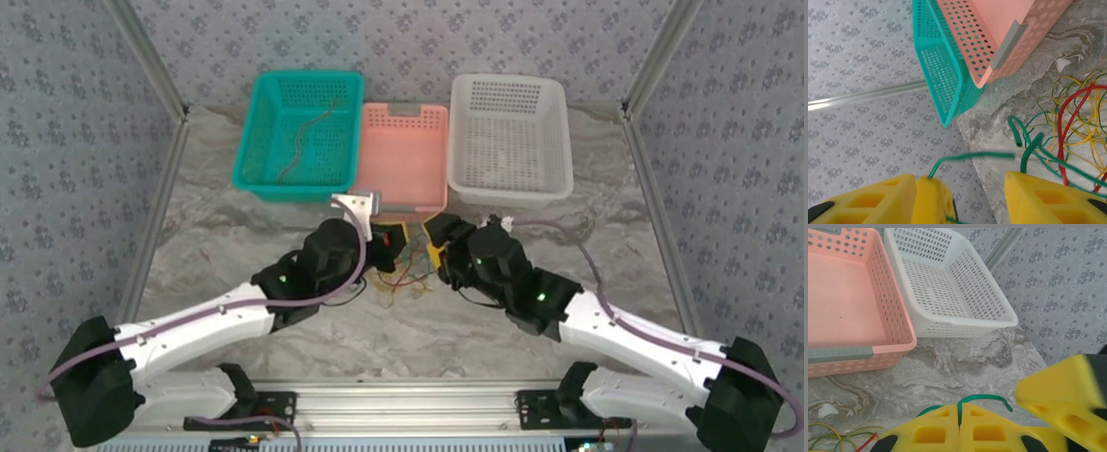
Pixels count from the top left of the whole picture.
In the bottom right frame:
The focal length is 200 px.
how far away is the surface at x=839, y=433 from the surface at x=810, y=354 The distance separating the surface at x=810, y=354 and the surface at x=839, y=433 is roughly 4.3 in.
The surface at x=811, y=322 or the surface at x=839, y=433: which one is nearer the camera? Of the surface at x=811, y=322 and the surface at x=839, y=433, the one in front from the camera's view is the surface at x=839, y=433.
Please report the distance between the lens and the surface at x=1059, y=390. The range from the camera to the surface at x=1059, y=390 is 3.5 in.
The surface at x=810, y=354 vs the surface at x=894, y=443, which is nearer the lens? In the comparison between the surface at x=810, y=354 and the surface at x=894, y=443, the closer to the camera is the surface at x=894, y=443.
